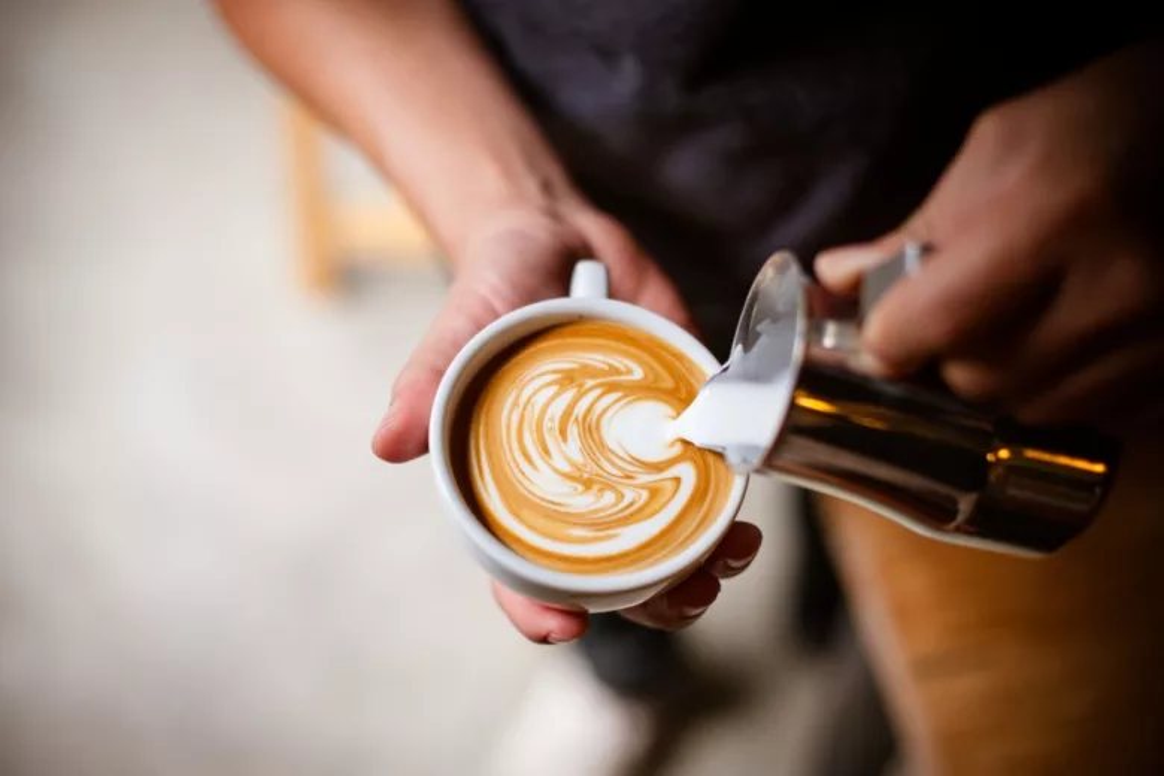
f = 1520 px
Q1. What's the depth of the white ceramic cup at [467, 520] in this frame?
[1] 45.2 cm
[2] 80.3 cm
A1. [1] 45.2 cm

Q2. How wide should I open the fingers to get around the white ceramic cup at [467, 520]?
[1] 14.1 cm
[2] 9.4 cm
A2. [2] 9.4 cm

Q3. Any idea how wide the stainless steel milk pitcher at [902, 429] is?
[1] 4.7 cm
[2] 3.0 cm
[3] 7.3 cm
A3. [3] 7.3 cm

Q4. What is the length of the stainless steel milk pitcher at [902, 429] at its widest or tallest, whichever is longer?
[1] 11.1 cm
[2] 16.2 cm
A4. [1] 11.1 cm

